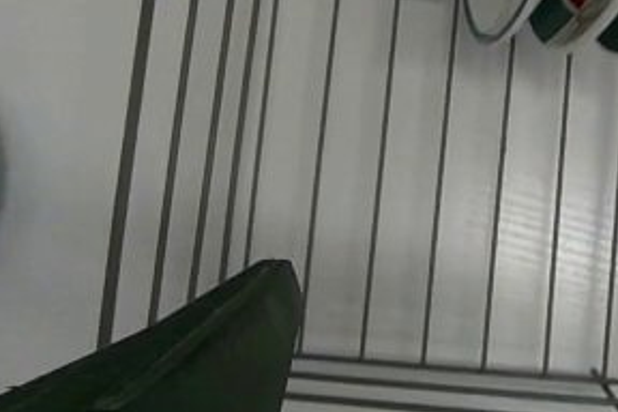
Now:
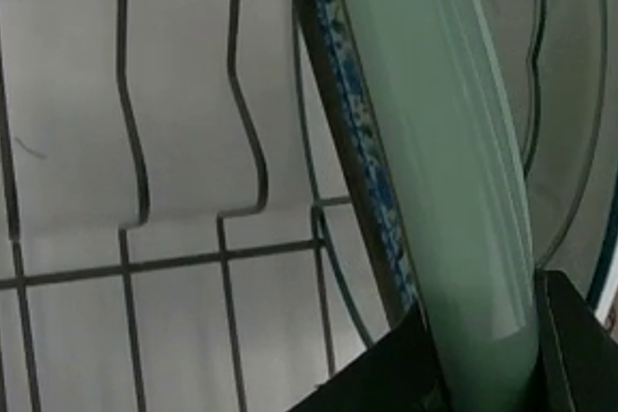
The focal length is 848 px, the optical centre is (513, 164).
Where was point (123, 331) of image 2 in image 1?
[327, 30]
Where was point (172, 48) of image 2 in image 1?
out of view
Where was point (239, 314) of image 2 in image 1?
[399, 37]
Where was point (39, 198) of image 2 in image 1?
out of view
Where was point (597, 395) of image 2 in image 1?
on the gripper
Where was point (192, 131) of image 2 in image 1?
out of view
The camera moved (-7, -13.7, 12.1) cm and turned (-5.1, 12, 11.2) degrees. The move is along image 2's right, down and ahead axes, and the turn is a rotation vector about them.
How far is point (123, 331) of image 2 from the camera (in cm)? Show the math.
In image 1: (327, 30)
Lens distortion: small
With the camera's turn undone = (327, 30) rotated by (5.1, -12, -11.2) degrees = (91, -1)
Disparity in y = -1 − 331 = -332 px
Pixels from centre = -1 − 164 = -165 px
Depth = (focal length × move down − pixels from centre × move ahead) / disparity = (848 × (-13.7) − (-165) × 12.1) / (-332) = (-11617.6 − (-1996.5)) / (-332) = -9621.1 / (-332) = 29.0 cm
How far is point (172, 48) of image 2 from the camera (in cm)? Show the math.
In image 1: out of view, so can't triangulate
Depth by eye ≈ 29.6 cm
